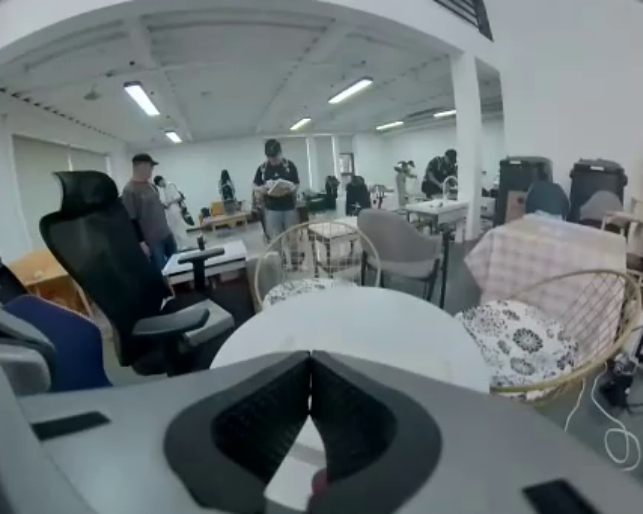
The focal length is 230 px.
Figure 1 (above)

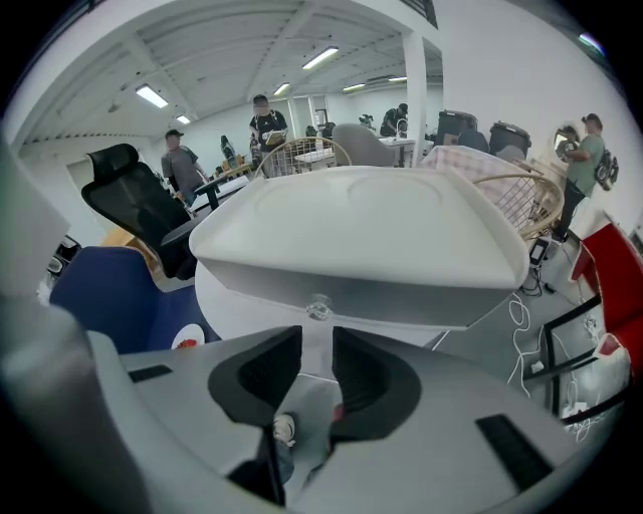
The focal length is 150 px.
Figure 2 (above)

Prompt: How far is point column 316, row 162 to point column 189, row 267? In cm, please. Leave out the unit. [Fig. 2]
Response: 155

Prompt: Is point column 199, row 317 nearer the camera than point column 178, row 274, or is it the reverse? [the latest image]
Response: point column 199, row 317

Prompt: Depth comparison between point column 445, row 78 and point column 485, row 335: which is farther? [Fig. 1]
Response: point column 445, row 78

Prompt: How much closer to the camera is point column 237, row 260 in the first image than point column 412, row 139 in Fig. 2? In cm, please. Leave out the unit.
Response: 38

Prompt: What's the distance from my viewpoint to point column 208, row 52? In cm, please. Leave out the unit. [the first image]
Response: 191

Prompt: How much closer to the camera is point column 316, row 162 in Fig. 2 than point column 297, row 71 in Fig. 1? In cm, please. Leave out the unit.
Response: 122

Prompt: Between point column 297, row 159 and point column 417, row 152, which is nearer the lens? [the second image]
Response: point column 297, row 159

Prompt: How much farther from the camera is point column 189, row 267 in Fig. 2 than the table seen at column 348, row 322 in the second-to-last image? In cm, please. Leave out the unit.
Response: 9

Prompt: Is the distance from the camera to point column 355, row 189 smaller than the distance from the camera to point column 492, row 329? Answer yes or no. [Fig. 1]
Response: No

